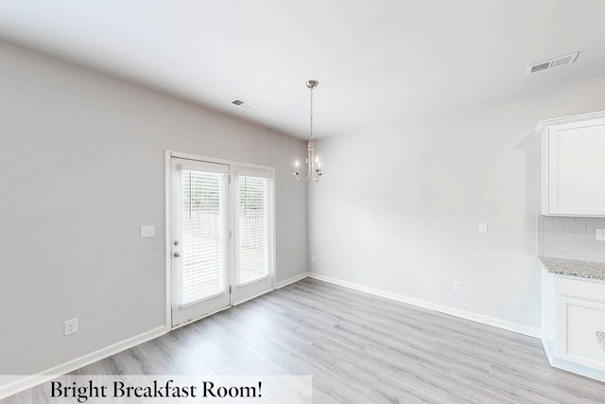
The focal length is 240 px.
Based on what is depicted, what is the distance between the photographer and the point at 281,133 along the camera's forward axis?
4.50 m

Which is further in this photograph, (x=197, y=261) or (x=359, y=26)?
(x=197, y=261)

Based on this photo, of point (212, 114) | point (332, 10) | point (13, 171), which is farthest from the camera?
point (212, 114)

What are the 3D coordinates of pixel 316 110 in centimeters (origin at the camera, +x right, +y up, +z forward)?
(19, 129, 345)

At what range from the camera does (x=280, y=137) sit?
14.7ft

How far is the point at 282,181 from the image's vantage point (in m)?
4.53

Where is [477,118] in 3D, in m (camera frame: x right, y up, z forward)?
(2.30, 1.09, 3.21)

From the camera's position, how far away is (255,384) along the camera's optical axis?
211cm

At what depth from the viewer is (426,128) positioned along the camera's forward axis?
3.62 meters

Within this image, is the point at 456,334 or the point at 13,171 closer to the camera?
the point at 13,171

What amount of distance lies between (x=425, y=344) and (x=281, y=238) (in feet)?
8.77

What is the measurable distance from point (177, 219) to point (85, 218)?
857 mm

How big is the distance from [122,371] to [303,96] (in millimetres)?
3398

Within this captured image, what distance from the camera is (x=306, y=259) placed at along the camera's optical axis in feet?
16.7

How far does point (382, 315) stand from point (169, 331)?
2731 mm

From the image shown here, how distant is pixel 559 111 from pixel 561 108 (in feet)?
0.11

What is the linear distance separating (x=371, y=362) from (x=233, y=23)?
3165mm

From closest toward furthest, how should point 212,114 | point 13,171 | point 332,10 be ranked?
point 332,10
point 13,171
point 212,114

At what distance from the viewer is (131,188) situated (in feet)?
8.78

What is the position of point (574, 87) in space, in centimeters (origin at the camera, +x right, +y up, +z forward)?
(294, 124, 264)

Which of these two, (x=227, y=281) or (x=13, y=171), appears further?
(x=227, y=281)

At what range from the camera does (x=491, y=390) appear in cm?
203

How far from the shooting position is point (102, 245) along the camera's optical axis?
8.11 ft
